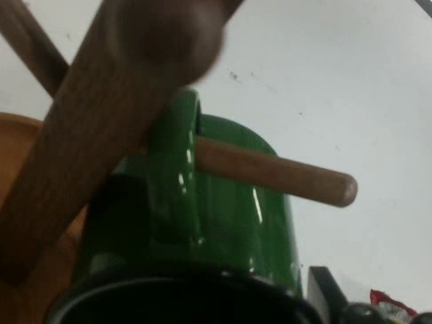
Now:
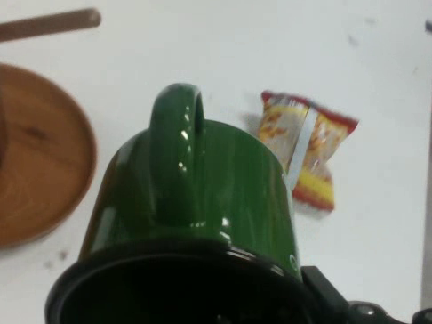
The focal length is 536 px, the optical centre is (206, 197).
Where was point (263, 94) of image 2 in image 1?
[373, 293]
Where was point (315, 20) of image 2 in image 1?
[424, 211]
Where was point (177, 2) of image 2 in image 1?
[288, 134]
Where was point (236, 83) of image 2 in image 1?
[332, 259]
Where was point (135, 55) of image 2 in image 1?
hidden
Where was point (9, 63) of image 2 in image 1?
hidden
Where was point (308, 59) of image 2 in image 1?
[412, 257]
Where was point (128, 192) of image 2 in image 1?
moved
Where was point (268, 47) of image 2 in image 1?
[372, 226]
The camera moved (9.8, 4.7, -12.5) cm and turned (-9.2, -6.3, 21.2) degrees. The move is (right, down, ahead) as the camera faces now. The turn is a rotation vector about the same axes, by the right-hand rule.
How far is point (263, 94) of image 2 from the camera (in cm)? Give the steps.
In image 1: (373, 293)
Lens distortion: small
With the camera's turn undone = (373, 293) rotated by (9.2, 6.3, -21.2) degrees = (446, 130)
Shift in x = 446 - 263 = 183 px
Pixels from centre = 446 - 206 = 240 px
Depth = (focal length × move right - pixels from centre × move ahead) / shift = (536 × 9.8 - 240 × (-12.5)) / 183 = (5252.8 - (-3000)) / 183 = 8252.8 / 183 = 45.1 cm
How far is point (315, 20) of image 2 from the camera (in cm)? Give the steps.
In image 1: (424, 211)
Lens distortion: small
With the camera's turn undone = (424, 211) rotated by (9.2, 6.3, -21.2) degrees = (474, 27)
Shift in x = 474 - 315 = 159 px
Pixels from centre = 474 - 206 = 268 px
Depth = (focal length × move right - pixels from centre × move ahead) / shift = (536 × 9.8 - 268 × (-12.5)) / 159 = (5252.8 - (-3350)) / 159 = 8602.8 / 159 = 54.1 cm
